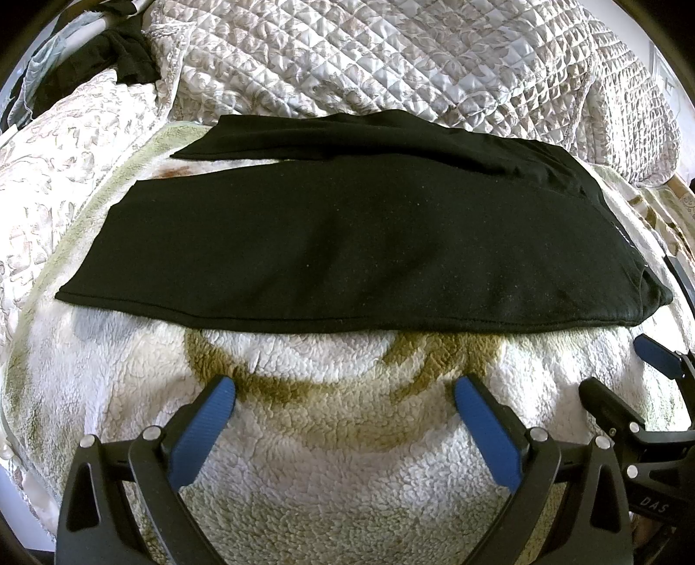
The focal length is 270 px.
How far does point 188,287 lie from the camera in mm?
134

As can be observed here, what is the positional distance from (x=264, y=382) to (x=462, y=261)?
124 millimetres

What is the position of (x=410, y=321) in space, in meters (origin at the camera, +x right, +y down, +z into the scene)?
(0.029, 0.018, 0.122)

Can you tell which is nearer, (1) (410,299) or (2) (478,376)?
(2) (478,376)

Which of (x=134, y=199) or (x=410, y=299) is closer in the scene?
(x=410, y=299)

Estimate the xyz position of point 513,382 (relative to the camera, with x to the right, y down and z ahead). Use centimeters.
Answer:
(7.9, 4.6, 10.2)

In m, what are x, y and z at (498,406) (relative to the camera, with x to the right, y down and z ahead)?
(0.054, 0.043, 0.076)

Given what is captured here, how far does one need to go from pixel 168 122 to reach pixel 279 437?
48.3 cm

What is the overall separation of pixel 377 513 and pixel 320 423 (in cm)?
4.4

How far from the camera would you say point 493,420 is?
0.071 meters

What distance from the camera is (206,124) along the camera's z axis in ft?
1.170

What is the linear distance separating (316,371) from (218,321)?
0.058 meters

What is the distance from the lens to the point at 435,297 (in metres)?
0.129

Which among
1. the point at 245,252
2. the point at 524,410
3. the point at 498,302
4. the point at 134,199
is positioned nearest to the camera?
the point at 524,410

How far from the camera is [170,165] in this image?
9.54 inches

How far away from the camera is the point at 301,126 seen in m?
0.264

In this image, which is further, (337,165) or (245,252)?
(337,165)

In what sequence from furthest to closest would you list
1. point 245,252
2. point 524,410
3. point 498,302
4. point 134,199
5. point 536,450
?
point 134,199, point 245,252, point 498,302, point 524,410, point 536,450

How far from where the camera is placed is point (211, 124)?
14.12 inches

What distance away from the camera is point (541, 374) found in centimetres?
10.6

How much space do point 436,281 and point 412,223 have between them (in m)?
0.048

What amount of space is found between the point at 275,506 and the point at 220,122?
45.8 centimetres

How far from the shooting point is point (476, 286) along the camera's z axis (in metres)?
0.134
